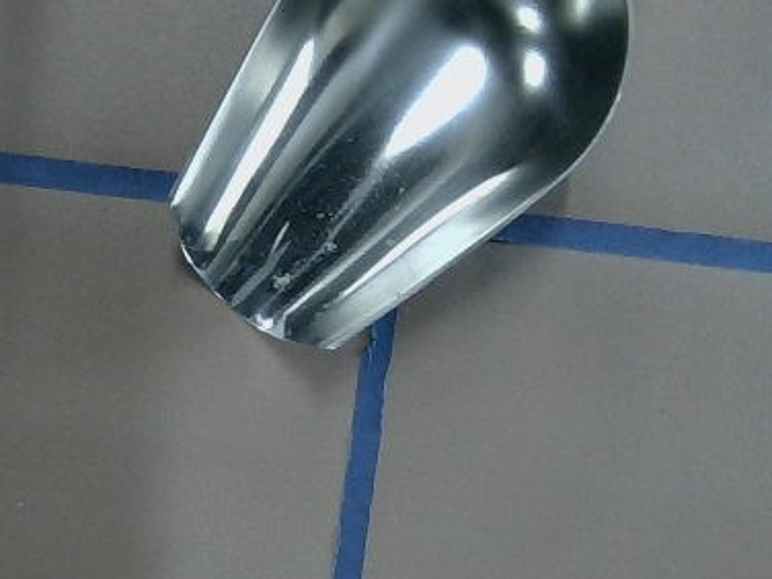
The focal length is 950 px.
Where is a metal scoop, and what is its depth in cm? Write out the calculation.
Pixel: (432, 70)
Edges: (273, 12), (559, 179)
Apparent size = sqrt((559 - 273)^2 + (179 - 12)^2) = 331 px
Actual size: about 9.5 cm
Depth = focal length * actual size / apparent size = 950 * 9.5 / 331 = 27.3 cm
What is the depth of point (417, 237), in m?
0.288
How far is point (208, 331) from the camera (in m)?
0.313
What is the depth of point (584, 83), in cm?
27.0
